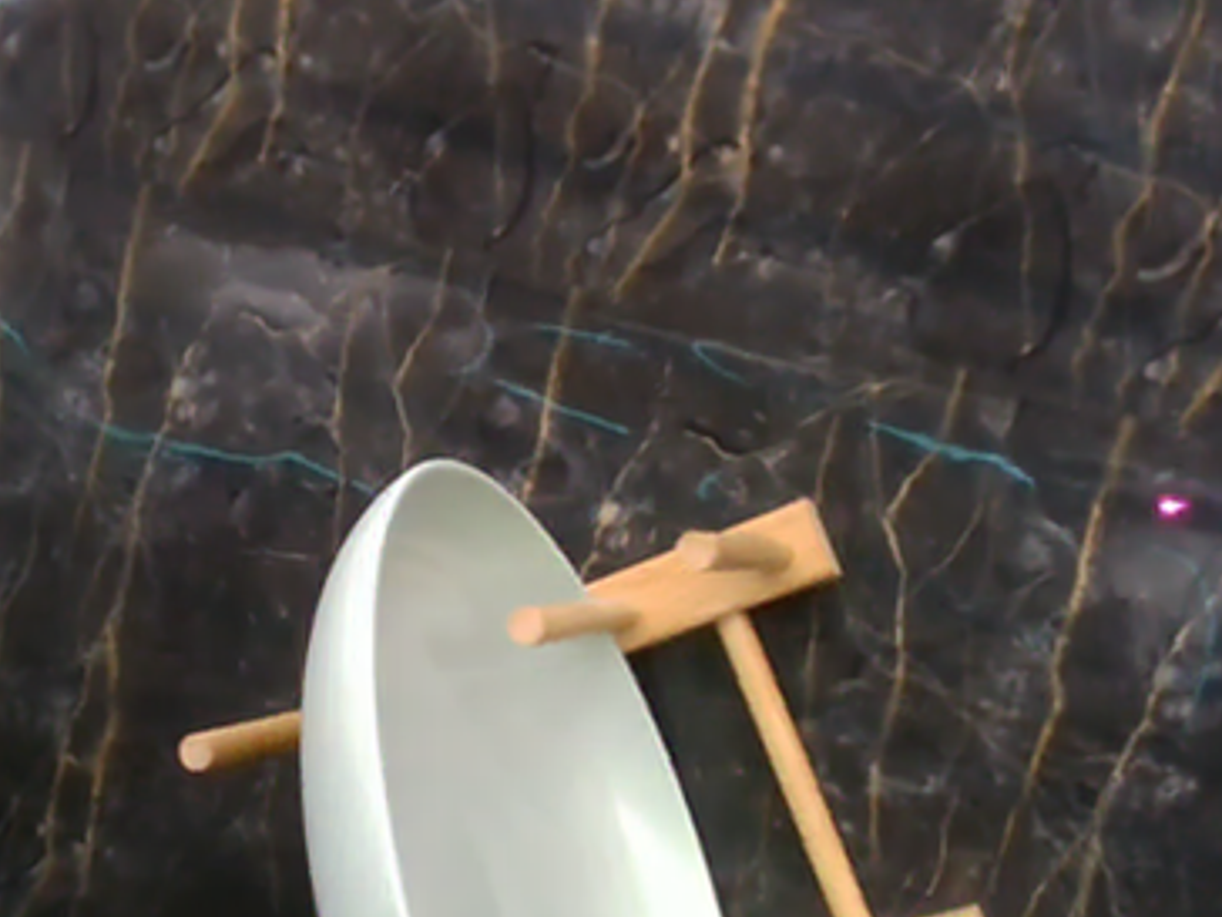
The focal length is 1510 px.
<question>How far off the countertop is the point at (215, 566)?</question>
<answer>about 0.0 centimetres</answer>
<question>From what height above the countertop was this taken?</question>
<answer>about 41.9 centimetres</answer>
